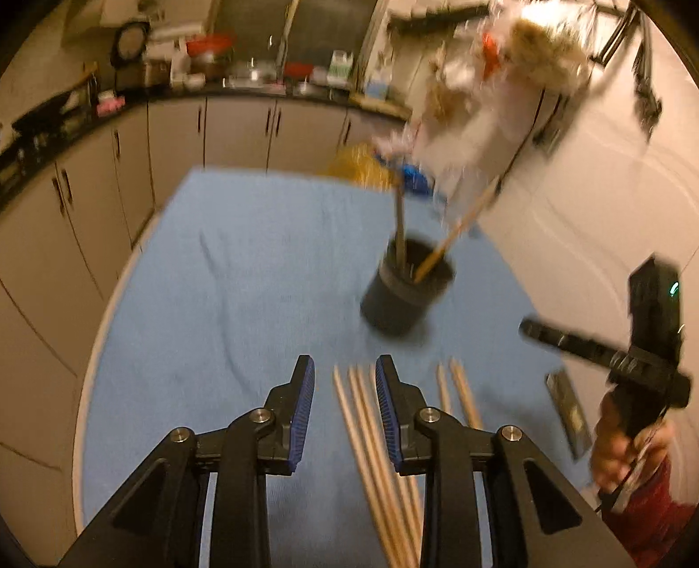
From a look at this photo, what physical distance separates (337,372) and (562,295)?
582mm

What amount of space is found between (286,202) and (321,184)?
0.388 ft

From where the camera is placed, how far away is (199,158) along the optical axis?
1201 millimetres

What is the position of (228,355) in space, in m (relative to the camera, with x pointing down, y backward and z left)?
(0.070, -0.245, 0.120)

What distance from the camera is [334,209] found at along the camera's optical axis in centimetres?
48.7

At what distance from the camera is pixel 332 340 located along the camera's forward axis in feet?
0.964

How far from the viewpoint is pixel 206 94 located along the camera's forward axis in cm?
96.0

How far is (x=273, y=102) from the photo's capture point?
108.3cm

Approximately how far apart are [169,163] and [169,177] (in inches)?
3.66

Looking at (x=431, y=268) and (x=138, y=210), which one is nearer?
(x=431, y=268)

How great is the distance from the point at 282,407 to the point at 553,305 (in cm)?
69.2

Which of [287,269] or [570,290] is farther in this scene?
[570,290]

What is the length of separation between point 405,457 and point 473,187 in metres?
0.550

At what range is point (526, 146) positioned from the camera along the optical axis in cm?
58.9

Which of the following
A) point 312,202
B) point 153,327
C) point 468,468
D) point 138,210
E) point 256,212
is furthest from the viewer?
point 138,210

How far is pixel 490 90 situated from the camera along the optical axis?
52.8 centimetres

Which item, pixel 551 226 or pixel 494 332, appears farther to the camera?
pixel 551 226

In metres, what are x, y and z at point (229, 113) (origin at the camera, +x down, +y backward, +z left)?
(-0.857, -1.069, 0.592)

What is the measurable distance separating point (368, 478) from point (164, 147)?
1.632m

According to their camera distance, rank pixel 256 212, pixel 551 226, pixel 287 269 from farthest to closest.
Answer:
pixel 551 226 > pixel 256 212 > pixel 287 269

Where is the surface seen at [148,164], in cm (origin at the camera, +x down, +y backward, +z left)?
(-68.7, -110.8, 112.3)

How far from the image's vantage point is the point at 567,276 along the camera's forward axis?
1.629 ft

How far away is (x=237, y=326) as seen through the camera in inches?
10.65
